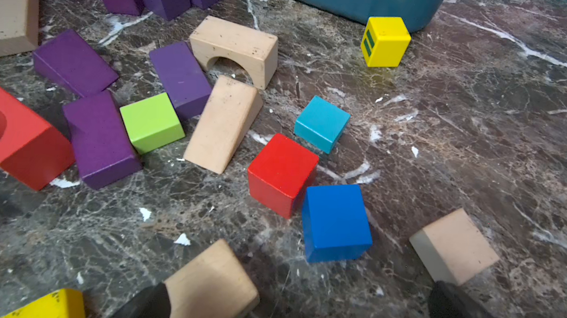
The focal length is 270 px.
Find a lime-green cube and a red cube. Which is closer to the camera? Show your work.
Lime-green cube: at (150, 120), depth ≈ 17.4 cm
Red cube: at (280, 172), depth ≈ 14.4 cm
Depths: 14.4 < 17.4
Closer to the camera: red cube
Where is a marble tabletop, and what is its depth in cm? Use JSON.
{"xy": [538, 150], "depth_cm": 20.7}
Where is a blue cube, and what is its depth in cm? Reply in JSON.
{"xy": [336, 222], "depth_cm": 13.3}
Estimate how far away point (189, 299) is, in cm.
11.1
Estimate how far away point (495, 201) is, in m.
0.181
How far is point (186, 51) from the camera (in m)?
0.210
